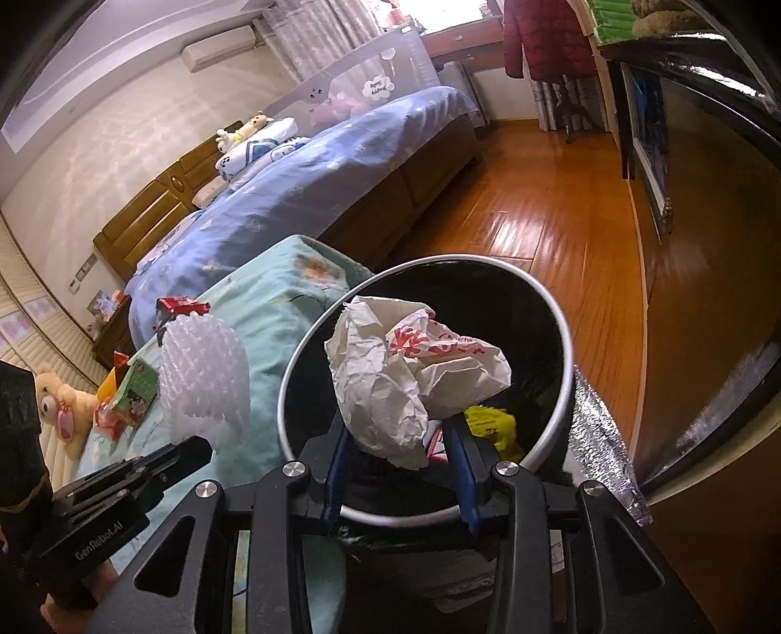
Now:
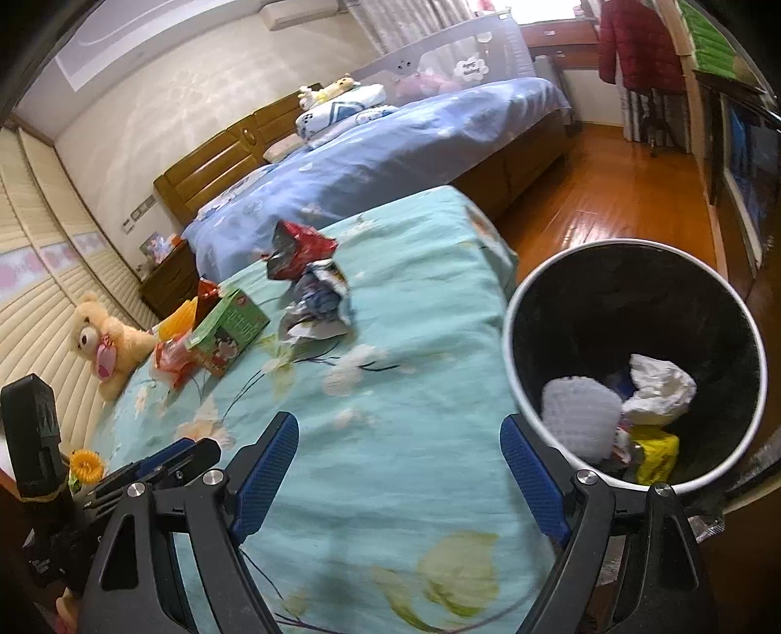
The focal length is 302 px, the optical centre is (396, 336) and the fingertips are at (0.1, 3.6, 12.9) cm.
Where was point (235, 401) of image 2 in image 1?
[143, 445]
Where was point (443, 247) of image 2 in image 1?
[261, 305]
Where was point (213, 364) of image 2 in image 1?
[130, 419]
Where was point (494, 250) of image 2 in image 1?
[317, 294]
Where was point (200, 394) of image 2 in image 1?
[127, 443]
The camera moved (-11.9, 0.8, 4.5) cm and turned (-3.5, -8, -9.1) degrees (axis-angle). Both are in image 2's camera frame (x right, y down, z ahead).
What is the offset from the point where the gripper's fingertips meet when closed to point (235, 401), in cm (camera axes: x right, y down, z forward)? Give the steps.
In image 1: (143, 445)
Lens distortion: too large to triangulate
Depth by eye ≈ 21.4 cm
Right of the camera ≈ -13.0 cm
Down from the camera ≈ 5.2 cm
Offset = (right, down, depth) - fingertips = (-13.0, 5.2, 21.4) - (0.1, 3.6, 12.9) = (-13.1, 1.6, 8.5) cm
Between the fingers? no
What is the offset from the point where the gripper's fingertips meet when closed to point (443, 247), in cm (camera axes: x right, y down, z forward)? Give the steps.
In image 1: (261, 305)
Lens distortion: too large to triangulate
Depth by eye ≈ 22.7 cm
Right of the camera ≈ 3.7 cm
Down from the camera ≈ -6.9 cm
Offset = (right, down, depth) - fingertips = (3.7, -6.9, 22.7) - (0.1, 3.6, 12.9) = (3.6, -10.5, 9.8) cm
Between the fingers? no
